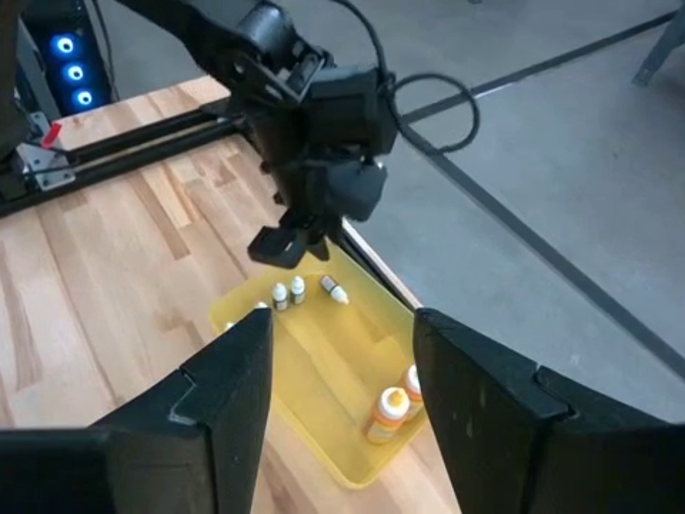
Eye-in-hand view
how far till the fingertips are even with the bottle at x=391, y=407
Answer in centimeters.
Answer: 26.6
Left or right: which way must the jaws travel to line up with the bottle at x=391, y=407?
Answer: right
How much should the hand move up or down, in its own frame, to line up with the bottle at x=391, y=407 in centimeters?
Answer: 23.7 down
